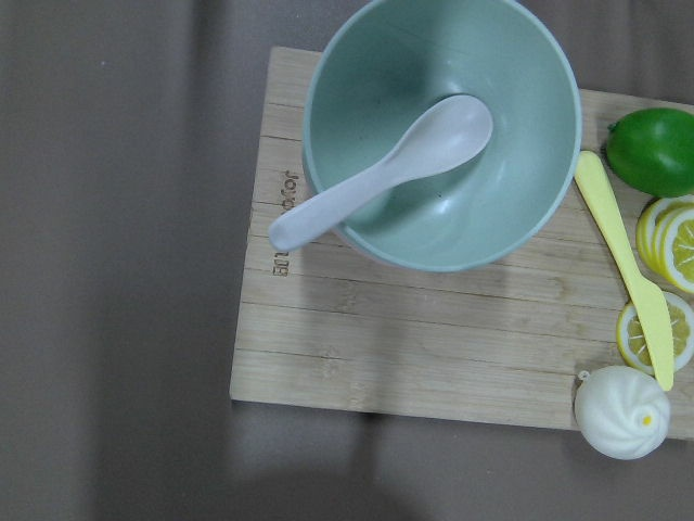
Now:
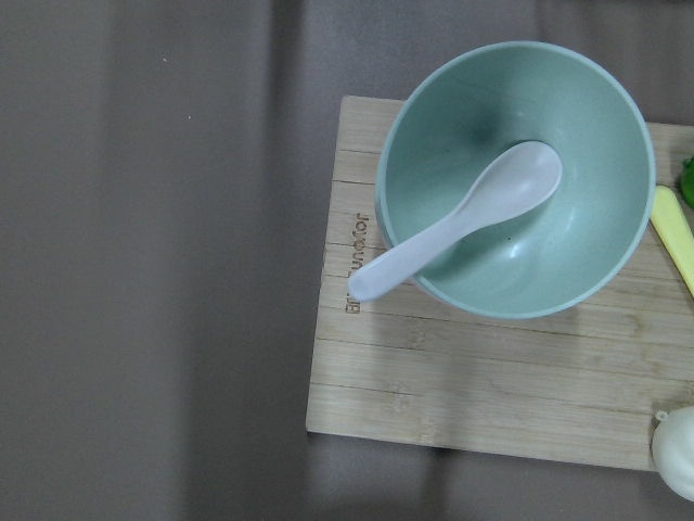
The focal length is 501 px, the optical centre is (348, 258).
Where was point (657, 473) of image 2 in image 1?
[579, 432]
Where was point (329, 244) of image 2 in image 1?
[256, 203]
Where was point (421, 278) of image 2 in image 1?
[348, 230]
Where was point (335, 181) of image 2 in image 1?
[263, 137]
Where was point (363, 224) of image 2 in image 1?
[293, 182]
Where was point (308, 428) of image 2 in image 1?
[232, 396]
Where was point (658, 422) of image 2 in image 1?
[581, 382]
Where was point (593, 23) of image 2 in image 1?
out of view
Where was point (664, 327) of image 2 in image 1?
[587, 289]
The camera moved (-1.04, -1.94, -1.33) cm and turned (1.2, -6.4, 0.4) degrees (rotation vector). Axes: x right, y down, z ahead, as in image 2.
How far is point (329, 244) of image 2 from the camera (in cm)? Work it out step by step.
In image 1: (256, 203)
Lens distortion: small
Without the rotation = (256, 203) rotated by (-1.2, 6.4, -0.4) degrees = (313, 215)
Disparity in y = 215 - 244 = -29 px
Pixels from centre = 215 - 258 = -43 px
Depth = (focal length · move down - pixels from centre · move ahead) / disparity = (501 · (-1.94) - (-43) · (-1.33)) / (-29) = (-971.94 - 57.19) / (-29) = -1029.13 / (-29) = 35.5 cm
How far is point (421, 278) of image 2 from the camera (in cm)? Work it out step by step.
In image 1: (348, 230)
Lens distortion: small
Without the rotation = (348, 230) rotated by (-1.2, 6.4, -0.4) degrees = (404, 240)
Disparity in y = 240 - 278 = -38 px
Pixels from centre = 240 - 258 = -18 px
Depth = (focal length · move down - pixels from centre · move ahead) / disparity = (501 · (-1.94) - (-18) · (-1.33)) / (-38) = (-971.94 - 23.94) / (-38) = -995.88 / (-38) = 26.2 cm
